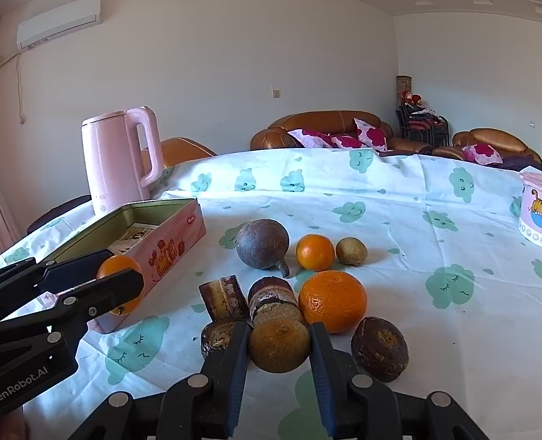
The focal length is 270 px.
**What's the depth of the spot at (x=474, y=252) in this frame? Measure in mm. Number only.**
227

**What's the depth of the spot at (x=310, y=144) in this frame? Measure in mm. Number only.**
2328

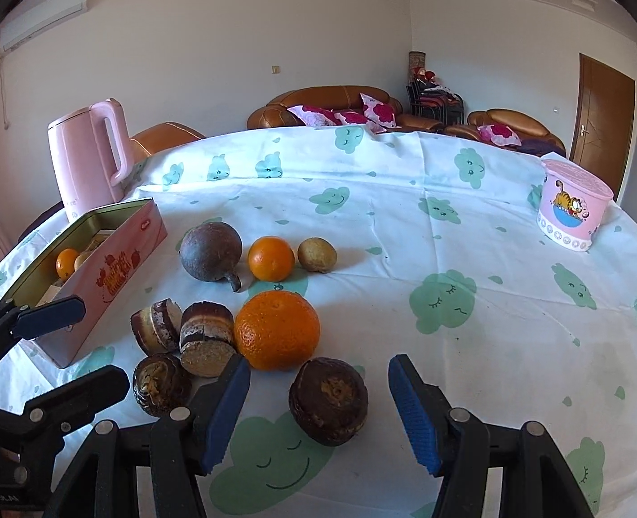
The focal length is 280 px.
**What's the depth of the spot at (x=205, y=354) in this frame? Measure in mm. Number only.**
128

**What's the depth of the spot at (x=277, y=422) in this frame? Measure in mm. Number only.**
118

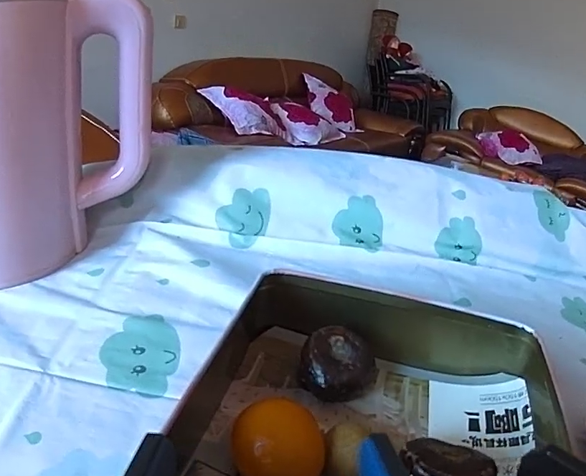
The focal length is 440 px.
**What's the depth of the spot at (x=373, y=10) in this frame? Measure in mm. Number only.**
4131

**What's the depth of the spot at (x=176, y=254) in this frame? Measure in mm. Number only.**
315

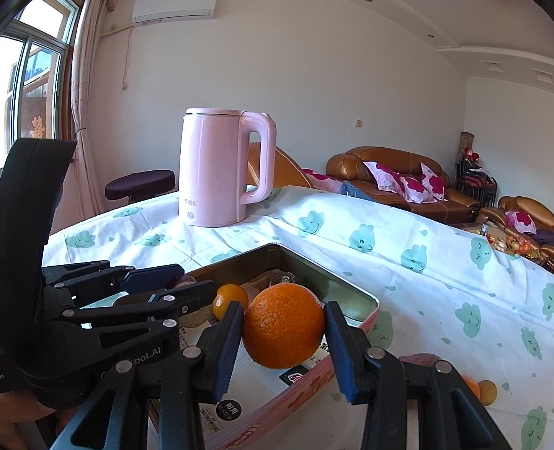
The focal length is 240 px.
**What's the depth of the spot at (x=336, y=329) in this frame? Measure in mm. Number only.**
90

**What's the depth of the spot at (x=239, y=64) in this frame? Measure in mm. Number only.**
1861

